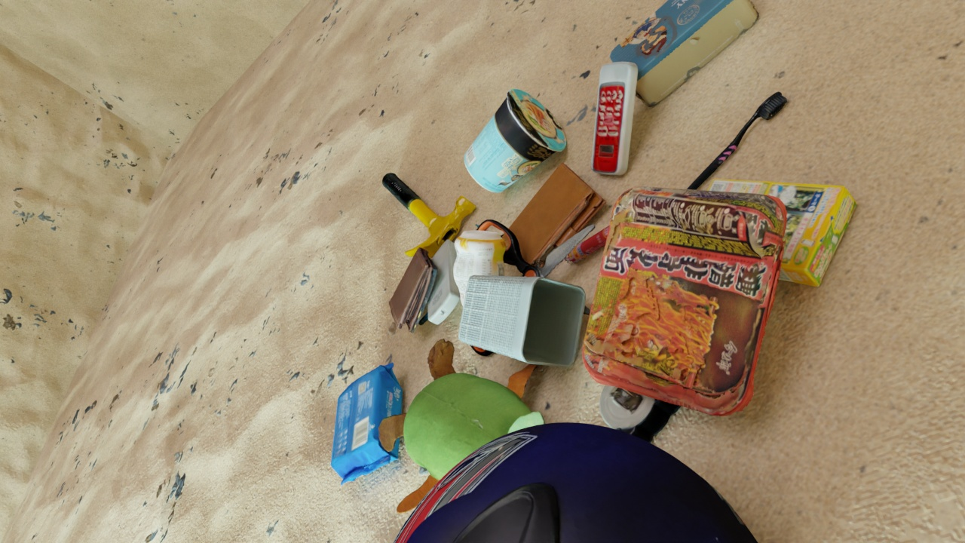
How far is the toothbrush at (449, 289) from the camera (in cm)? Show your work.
Opposite edges: (424, 315), (506, 248)
True size parallel to the image plane ≈ 15.0 cm
Size in the image = √((506 - 424)² + (315 - 248)²) = 106 px
Focal length ≈ 690 px
Depth = focal length · true size / size in the image = 690 · 15.0 / 106 = 97.6 cm
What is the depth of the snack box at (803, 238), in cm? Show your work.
Opposite edges: (709, 189), (847, 190)
True size parallel to the image plane ≈ 12.9 cm
Size in the image = √((847 - 709)² + (190 - 189)²) = 138 px
Depth = focal length · true size / size in the image = 690 · 12.9 / 138 = 64.5 cm
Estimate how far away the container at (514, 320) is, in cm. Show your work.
Opposite edges: (459, 322), (583, 322)
True size parallel to the image plane ≈ 13.7 cm
Size in the image = 583 - 459 = 124 px
Depth = focal length · true size / size in the image = 690 · 13.7 / 124 = 76.2 cm
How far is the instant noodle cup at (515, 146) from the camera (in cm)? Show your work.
Opposite edges: (466, 169), (549, 111)
True size parallel to the image plane ≈ 14.5 cm
Size in the image = √((549 - 466)² + (169 - 111)²) = 101 px
Depth = focal length · true size / size in the image = 690 · 14.5 / 101 = 99.1 cm
